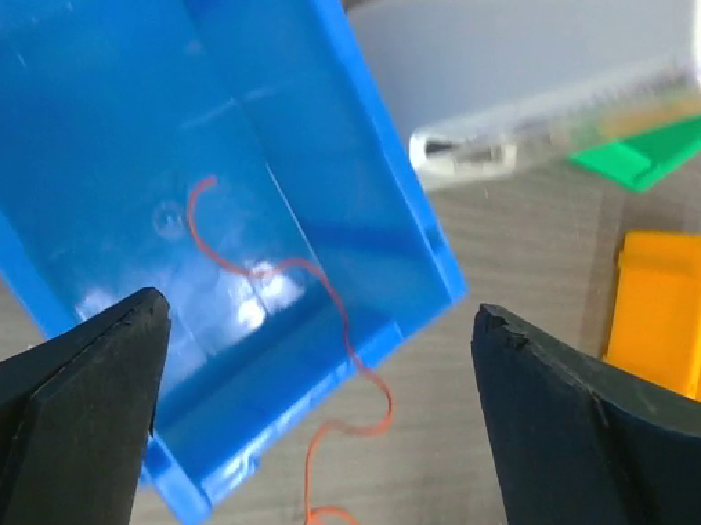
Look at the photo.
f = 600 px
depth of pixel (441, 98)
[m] 0.287 meters
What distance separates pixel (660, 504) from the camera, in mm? 67 millimeters
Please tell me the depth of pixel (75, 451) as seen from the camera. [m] 0.093 meters
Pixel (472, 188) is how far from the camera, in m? 0.416 meters
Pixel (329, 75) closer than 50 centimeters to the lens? Yes
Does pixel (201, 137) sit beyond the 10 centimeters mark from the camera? Yes
